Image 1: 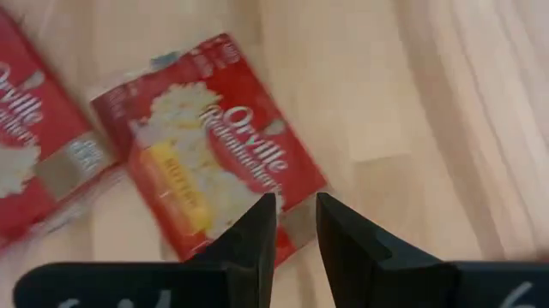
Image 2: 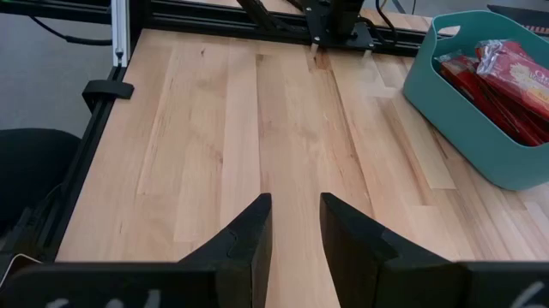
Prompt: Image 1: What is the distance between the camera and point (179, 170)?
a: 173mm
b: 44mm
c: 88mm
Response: a

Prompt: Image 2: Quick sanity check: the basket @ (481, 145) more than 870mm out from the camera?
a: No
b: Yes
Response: a

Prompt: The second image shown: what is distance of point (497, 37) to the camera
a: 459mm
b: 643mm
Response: a

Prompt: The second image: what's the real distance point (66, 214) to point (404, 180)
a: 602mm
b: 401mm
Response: b

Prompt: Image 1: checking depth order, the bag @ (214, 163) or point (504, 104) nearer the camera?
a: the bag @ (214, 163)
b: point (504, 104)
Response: a

